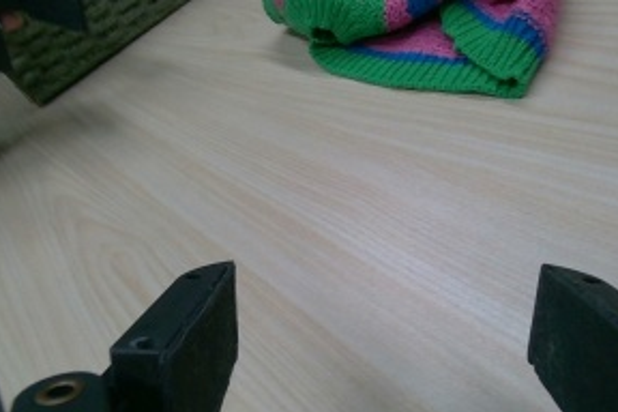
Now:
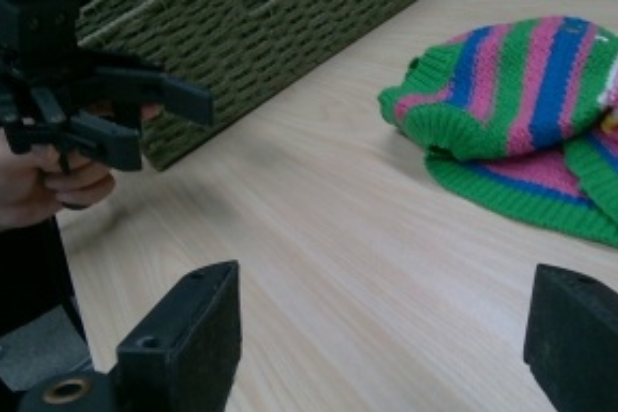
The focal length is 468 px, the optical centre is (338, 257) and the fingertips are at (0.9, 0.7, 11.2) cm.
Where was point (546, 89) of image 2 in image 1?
out of view
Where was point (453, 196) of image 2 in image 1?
[338, 78]
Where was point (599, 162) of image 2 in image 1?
[473, 21]
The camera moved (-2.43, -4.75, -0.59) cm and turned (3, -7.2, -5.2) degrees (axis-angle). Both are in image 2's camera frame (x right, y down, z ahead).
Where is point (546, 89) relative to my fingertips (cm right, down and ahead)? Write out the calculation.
In image 1: out of view, so can't triangulate
Depth by eye ≈ 24.3 cm
Right of the camera = (x - centre x) × depth / focal length = (546 - 338) × 24.3 / 468 = 10.8 cm
Down from the camera = (y - centre y) × depth / focal length = (89 - 257) × 24.3 / 468 = -8.7 cm
Offset = (right, down, depth) - fingertips = (10.8, -8.7, 24.3) - (0.9, 0.7, 11.2) = (9.9, -9.4, 13.1) cm
Is that point where the fingertips would close? no
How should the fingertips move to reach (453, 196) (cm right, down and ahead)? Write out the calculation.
In image 1: (338, 78)
Lens distortion: small
Corrected for the turn = (338, 78) rotated by (-3, 7.2, 5.2) degrees = (412, 107)
Parallax in y = 107 - 196 = -89 px
Pixels from centre = 107 - 257 = -150 px
Depth = (focal length × move down - pixels from centre × move ahead) / parallax = (468 × (-4.75) - (-150) × (-0.59)) / (-89) = (-2223 - 88.5) / (-89) = -2311.5 / (-89) = 26.0 cm
Right of the camera = (x - centre x) × depth / focal length = (453 - 338) × 26.0 / 468 = 6.4 cm
Down from the camera = (y - centre y) × depth / focal length = (196 - 257) × 26.0 / 468 = -3.4 cm
Offset = (right, down, depth) - fingertips = (6.4, -3.4, 26.0) - (0.9, 0.7, 11.2) = (5.5, -4.1, 14.8) cm
Is that point where the fingertips would close? no
